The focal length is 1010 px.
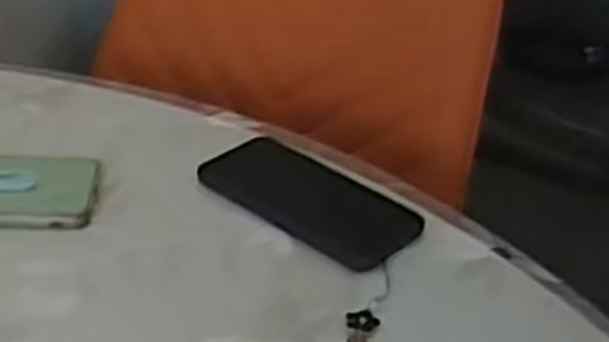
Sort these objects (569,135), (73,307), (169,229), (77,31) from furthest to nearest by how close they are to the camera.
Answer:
(569,135) → (77,31) → (169,229) → (73,307)

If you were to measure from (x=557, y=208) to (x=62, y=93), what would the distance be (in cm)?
75.1

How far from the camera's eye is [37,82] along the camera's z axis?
807 mm

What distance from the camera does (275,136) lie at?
2.540 ft

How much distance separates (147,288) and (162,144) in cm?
16.3

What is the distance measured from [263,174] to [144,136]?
0.346 feet

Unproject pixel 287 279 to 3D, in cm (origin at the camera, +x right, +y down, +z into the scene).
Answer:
(-1.1, 6.9, 63.8)

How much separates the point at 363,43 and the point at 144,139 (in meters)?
0.215

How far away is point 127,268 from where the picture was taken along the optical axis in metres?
0.640

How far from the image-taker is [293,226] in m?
0.684

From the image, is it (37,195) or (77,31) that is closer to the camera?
(37,195)

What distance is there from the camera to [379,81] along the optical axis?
0.849 metres

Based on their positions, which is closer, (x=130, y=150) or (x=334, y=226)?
(x=334, y=226)

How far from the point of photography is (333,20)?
2.891 feet

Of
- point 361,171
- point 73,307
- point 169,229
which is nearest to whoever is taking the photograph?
point 73,307

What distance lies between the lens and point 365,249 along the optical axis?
65.5 centimetres

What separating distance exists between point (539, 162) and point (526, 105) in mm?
109

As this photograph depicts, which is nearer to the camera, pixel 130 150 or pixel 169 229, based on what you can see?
pixel 169 229

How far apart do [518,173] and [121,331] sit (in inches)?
36.83

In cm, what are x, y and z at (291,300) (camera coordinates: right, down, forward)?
(-0.8, 8.0, 62.3)

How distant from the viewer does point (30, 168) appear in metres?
0.712

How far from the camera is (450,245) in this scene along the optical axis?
2.226 feet

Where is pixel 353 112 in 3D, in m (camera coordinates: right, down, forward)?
(0.042, -0.050, 0.861)
